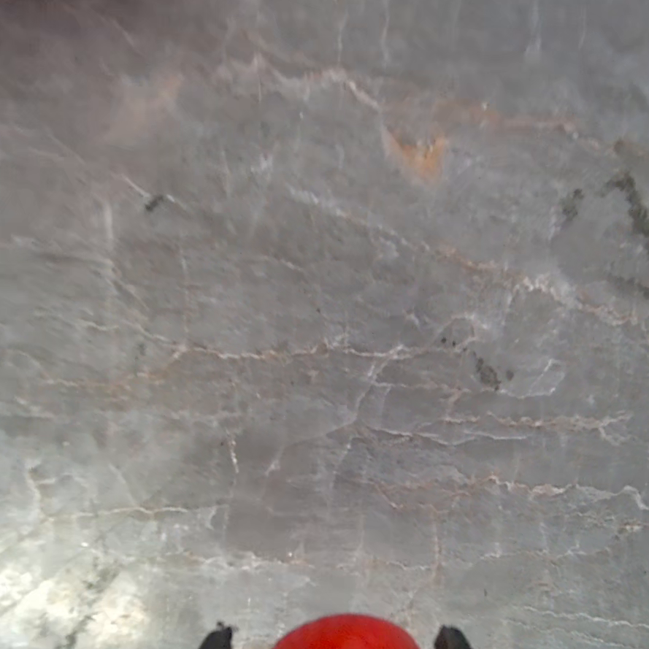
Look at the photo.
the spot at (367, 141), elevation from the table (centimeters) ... 0.0
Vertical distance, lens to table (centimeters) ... 14.1
